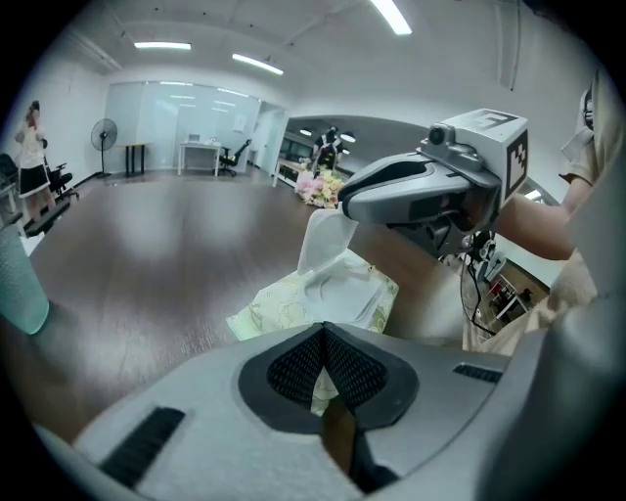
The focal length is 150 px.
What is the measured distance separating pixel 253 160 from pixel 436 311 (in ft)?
20.536

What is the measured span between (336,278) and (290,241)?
6.46 inches

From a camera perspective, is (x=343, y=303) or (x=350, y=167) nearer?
(x=343, y=303)

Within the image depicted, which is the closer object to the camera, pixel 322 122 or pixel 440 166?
pixel 440 166

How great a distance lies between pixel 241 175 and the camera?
368.9cm

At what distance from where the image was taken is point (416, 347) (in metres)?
0.060

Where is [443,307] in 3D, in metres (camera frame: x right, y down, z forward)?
(0.300, 0.136, 0.275)

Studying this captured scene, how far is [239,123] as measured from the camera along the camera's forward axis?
123.34 inches

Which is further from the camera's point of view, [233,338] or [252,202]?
[252,202]

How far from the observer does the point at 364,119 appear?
91.09 inches

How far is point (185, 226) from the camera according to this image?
213mm

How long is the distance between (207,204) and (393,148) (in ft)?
16.025

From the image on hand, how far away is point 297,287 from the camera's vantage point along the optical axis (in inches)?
5.38

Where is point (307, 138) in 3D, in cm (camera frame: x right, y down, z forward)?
(-32.8, -395.8, 448.5)

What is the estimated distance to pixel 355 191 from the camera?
113 millimetres

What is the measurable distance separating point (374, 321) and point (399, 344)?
0.225ft

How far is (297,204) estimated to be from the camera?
52.0 centimetres
